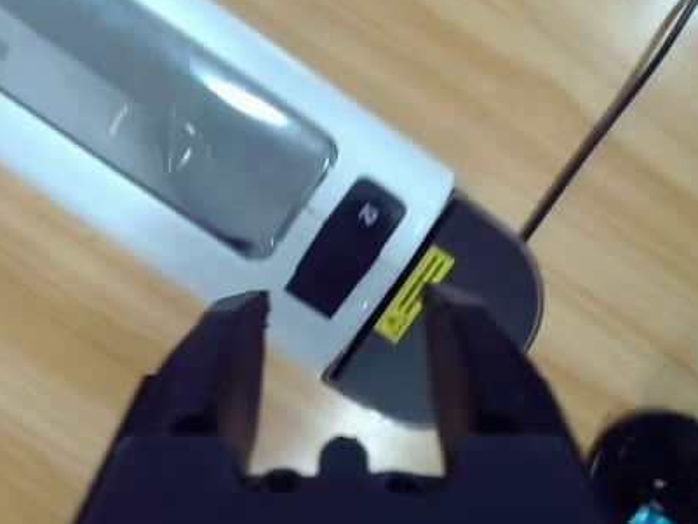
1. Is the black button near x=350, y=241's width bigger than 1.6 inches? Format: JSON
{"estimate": false}
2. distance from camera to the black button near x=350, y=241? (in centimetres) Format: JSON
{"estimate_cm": 17}
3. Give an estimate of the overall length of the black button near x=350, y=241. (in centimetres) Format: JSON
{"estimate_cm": 5}
